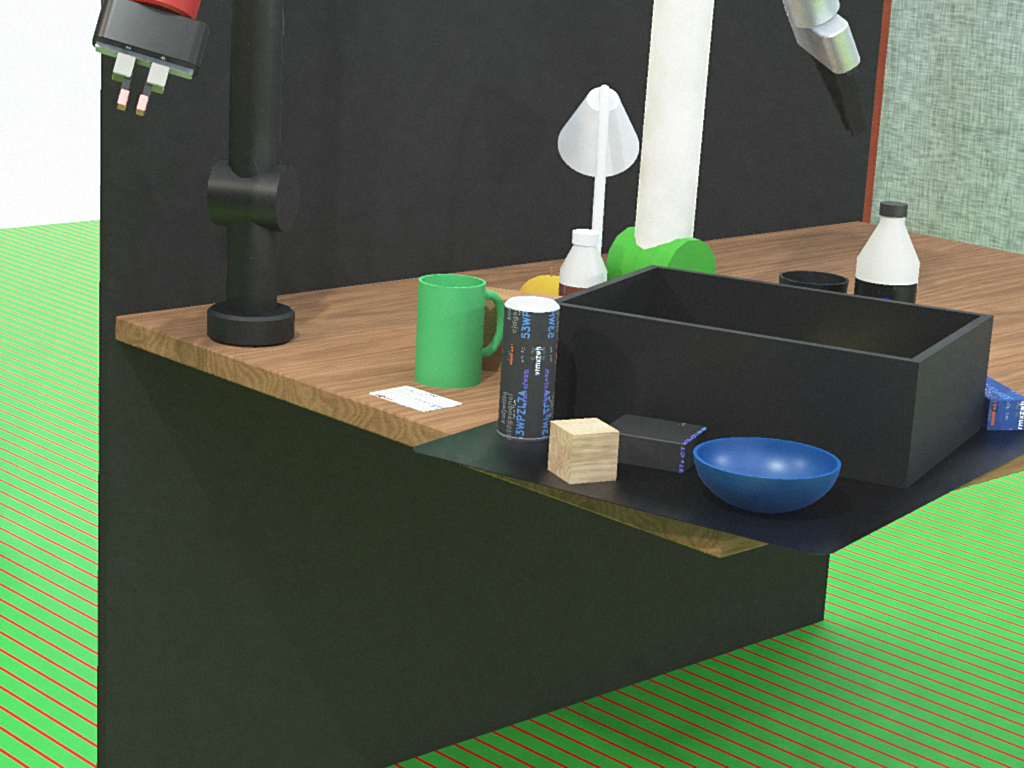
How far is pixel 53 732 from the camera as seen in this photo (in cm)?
294.7

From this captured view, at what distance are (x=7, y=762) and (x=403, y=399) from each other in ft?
3.475

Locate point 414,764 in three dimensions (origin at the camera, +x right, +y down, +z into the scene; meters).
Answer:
(-0.137, 0.536, 2.909)

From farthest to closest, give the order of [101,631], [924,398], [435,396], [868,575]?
[868,575] > [101,631] > [435,396] > [924,398]

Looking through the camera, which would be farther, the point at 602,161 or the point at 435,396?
the point at 602,161

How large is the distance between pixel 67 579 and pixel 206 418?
1122 mm

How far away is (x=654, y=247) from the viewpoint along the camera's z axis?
7.560ft

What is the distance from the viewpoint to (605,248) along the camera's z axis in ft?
9.762

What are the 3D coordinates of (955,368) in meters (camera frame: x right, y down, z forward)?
(0.429, -0.015, 1.997)

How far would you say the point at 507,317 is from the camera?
1968mm

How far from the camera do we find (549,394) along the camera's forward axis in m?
1.983

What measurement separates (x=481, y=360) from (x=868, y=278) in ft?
1.398

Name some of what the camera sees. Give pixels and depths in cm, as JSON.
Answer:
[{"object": "card", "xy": [415, 398], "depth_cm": 212.5}, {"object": "box", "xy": [658, 443], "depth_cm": 191.5}]

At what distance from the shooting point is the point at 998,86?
17.021 ft

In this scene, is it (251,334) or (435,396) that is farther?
(251,334)

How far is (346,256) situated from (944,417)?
3.042 feet

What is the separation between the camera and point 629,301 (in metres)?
2.201

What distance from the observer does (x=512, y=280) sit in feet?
9.027
